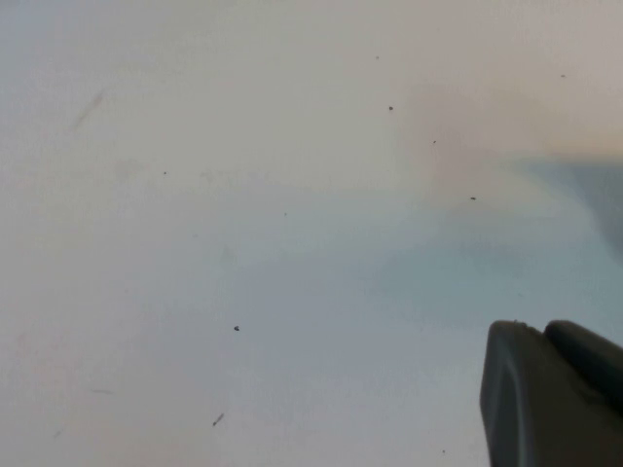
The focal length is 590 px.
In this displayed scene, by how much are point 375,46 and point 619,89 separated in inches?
6.59

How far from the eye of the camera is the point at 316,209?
0.33 metres

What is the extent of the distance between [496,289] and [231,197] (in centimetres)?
15.7

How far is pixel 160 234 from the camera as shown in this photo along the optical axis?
0.33 m

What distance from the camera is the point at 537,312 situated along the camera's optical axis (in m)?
0.27

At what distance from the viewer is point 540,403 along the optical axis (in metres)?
0.08

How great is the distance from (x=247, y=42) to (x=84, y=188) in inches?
7.08

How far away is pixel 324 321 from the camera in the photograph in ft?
0.93

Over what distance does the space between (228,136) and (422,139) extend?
0.12m

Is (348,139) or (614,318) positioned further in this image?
(348,139)

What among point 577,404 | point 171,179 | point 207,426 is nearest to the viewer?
point 577,404

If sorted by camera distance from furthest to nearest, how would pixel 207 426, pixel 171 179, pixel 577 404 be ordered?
pixel 171 179 → pixel 207 426 → pixel 577 404

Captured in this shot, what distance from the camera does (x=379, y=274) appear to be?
299mm

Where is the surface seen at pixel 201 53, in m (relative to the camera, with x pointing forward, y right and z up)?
(0.452, -0.082, 0.143)

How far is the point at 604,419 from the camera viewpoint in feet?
0.26

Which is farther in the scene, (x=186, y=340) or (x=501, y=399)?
(x=186, y=340)

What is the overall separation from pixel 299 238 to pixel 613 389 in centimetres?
24.1

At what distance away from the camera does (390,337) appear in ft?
0.90

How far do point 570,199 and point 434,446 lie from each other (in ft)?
0.53

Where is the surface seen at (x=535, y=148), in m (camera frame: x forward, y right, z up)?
(0.350, 0.135, 0.055)

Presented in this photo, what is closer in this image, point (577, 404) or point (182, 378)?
point (577, 404)

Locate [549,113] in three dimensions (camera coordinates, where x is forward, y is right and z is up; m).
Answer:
(0.368, 0.150, 0.080)

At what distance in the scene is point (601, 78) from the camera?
388 millimetres
